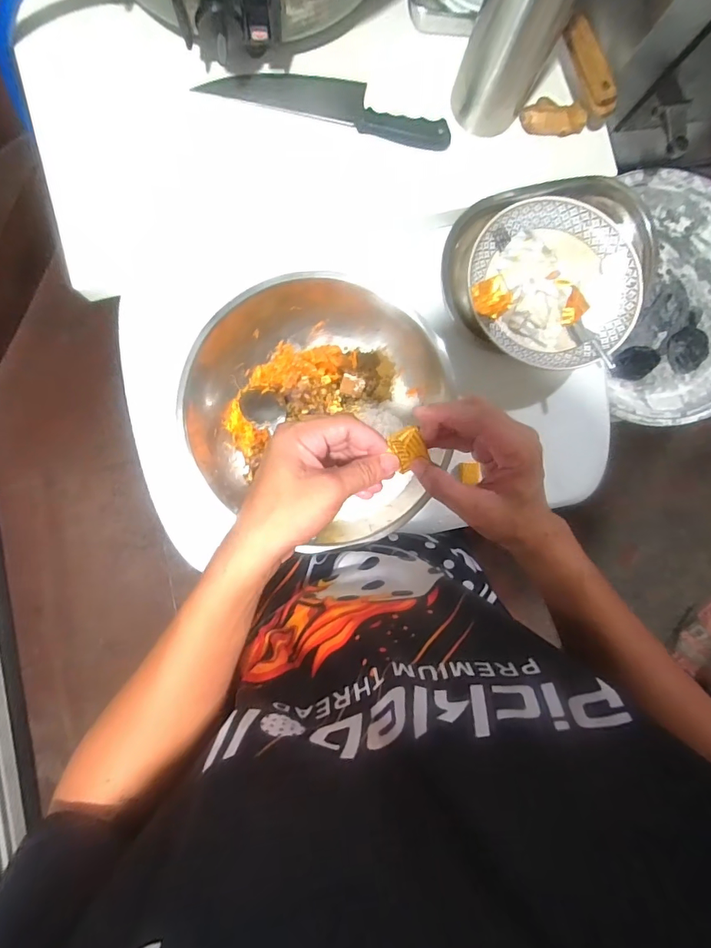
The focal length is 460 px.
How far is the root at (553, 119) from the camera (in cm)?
56.8
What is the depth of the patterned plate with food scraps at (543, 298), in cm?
59.9
